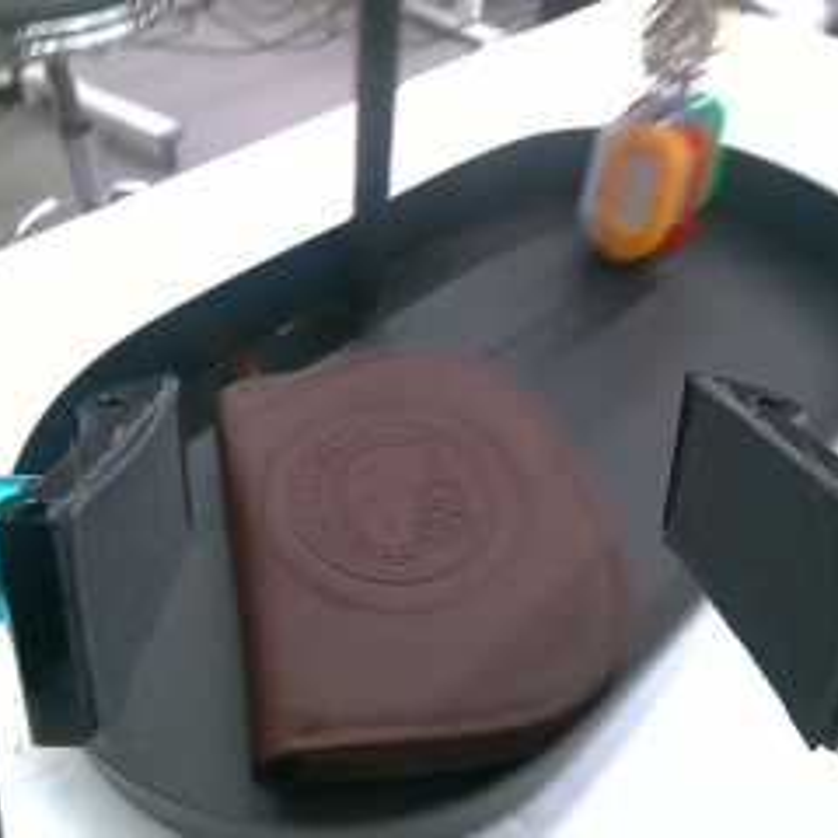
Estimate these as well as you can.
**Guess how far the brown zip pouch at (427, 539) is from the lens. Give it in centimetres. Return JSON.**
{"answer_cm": 16.8}

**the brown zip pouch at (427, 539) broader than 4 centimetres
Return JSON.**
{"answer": true}

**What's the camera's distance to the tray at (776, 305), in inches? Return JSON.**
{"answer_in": 10.5}

